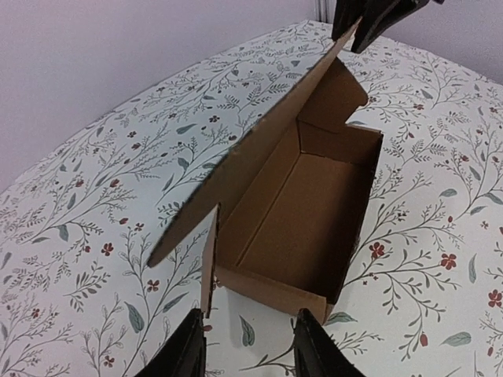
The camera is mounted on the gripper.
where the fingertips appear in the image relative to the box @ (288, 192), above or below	below
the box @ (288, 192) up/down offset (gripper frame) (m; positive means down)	0.035
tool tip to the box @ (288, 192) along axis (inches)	7.2
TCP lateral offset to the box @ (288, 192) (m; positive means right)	0.040
